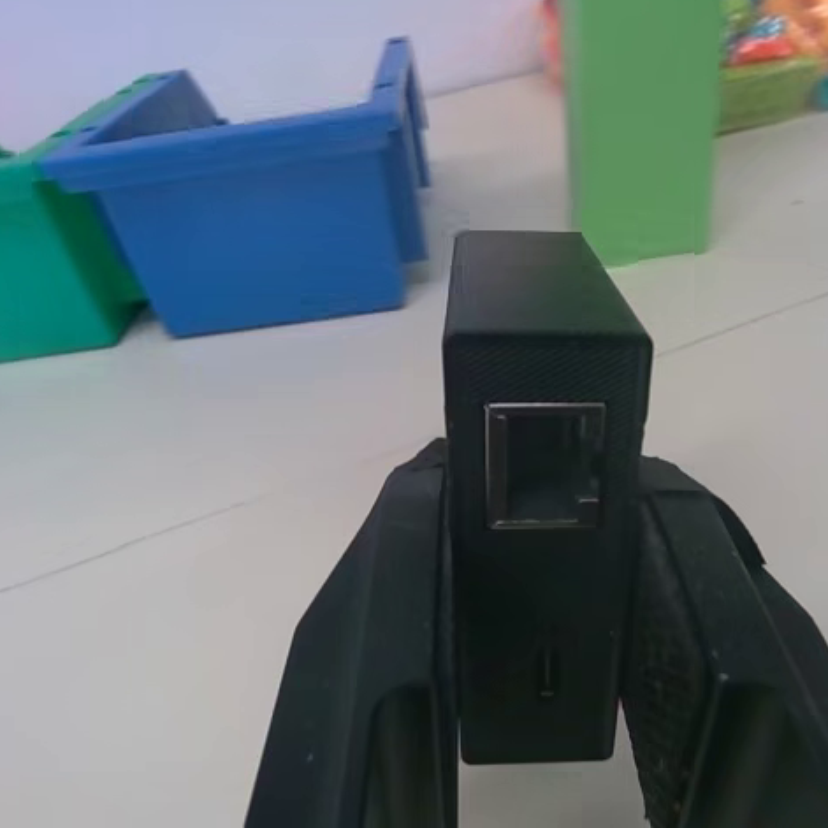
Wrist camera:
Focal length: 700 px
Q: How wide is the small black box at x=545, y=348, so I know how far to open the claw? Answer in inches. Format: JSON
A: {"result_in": 0.7}
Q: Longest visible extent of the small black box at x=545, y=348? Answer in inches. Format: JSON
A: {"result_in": 2.8}
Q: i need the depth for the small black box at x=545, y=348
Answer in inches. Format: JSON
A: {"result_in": 2.6}
